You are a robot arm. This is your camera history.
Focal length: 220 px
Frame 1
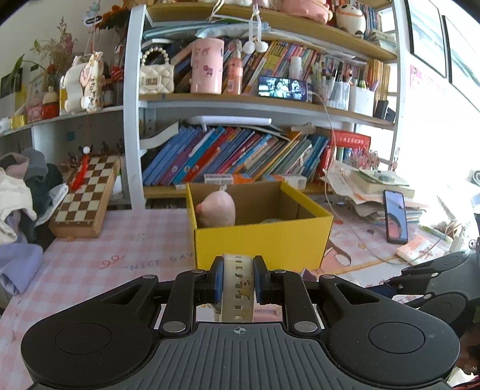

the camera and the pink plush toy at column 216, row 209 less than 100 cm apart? yes
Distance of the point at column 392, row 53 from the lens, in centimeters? 55.7
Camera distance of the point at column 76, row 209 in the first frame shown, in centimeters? 44.4
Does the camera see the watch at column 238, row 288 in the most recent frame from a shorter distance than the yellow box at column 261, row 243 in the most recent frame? yes
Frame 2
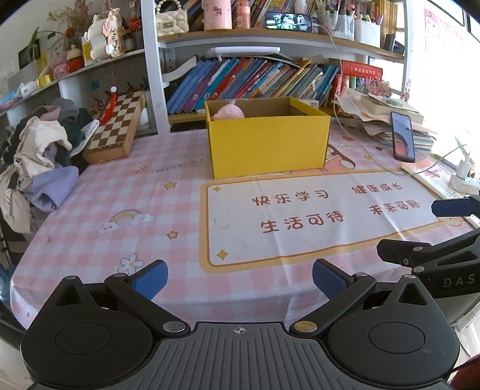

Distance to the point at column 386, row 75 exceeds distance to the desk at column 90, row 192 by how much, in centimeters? 26.9
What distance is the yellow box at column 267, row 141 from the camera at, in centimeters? 39.6
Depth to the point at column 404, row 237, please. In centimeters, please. 28.1
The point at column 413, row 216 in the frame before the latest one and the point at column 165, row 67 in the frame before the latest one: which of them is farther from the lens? point at column 413, row 216 in the frame before the latest one
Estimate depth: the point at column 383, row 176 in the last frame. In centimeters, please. 42.7
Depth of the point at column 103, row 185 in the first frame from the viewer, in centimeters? 50.9
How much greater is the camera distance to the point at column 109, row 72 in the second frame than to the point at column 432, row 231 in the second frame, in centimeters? 45.3
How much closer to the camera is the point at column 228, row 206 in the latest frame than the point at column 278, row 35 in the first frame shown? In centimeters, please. 17.2
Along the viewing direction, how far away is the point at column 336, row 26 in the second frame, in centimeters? 50.1
